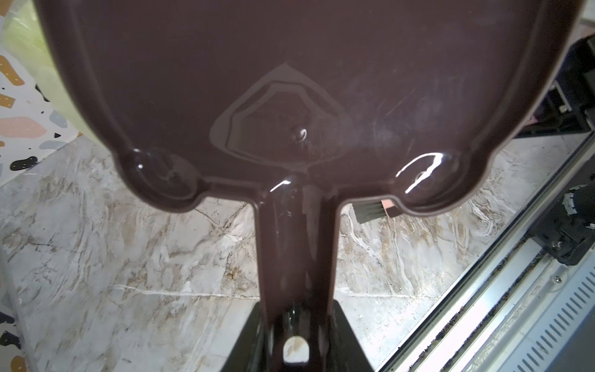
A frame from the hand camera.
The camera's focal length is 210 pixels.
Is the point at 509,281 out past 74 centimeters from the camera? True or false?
false

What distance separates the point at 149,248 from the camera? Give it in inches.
15.2 inches

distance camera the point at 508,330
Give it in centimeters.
31.3 centimeters

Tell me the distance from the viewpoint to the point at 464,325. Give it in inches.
12.6 inches

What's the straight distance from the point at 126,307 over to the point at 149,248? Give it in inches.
3.7 inches

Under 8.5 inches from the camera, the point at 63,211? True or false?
false

